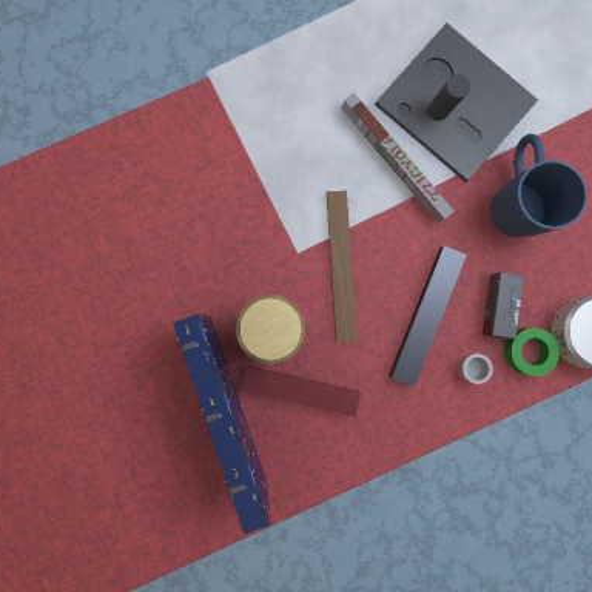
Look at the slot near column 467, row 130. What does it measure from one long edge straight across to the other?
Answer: 1.7 cm.
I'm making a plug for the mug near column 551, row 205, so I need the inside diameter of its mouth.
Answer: 6.9 cm.
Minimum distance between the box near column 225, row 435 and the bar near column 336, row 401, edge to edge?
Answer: 0.6 cm.
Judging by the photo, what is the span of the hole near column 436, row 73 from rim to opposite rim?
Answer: 4.0 cm.
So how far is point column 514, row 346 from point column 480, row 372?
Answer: 4.8 cm.
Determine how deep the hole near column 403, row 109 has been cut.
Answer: 0.5 cm.
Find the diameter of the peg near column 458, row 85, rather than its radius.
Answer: 2.6 cm.
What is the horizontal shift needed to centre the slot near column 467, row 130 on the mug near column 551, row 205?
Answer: 11.3 cm.
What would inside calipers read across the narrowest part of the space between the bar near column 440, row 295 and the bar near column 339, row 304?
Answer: 5.1 cm.
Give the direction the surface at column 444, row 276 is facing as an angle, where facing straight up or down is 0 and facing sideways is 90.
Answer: 0 deg.
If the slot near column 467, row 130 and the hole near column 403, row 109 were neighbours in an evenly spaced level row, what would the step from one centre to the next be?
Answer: 8.1 cm.
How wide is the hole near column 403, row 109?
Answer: 1.7 cm.
